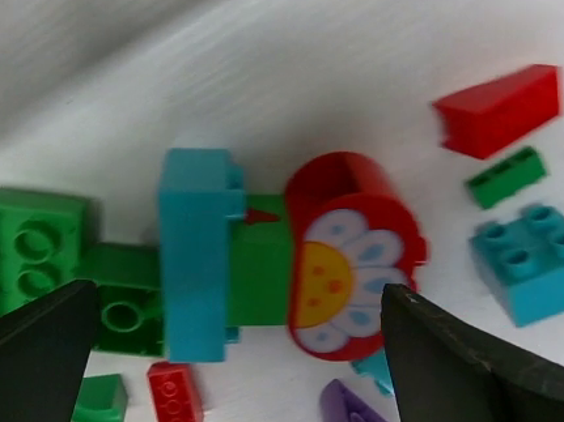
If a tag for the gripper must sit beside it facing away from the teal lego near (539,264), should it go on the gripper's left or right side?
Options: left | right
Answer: left
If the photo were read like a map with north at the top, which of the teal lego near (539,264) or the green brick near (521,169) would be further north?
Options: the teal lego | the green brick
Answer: the green brick
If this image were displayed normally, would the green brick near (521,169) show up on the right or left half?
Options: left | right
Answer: right
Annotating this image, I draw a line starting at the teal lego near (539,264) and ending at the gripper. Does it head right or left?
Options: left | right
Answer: left
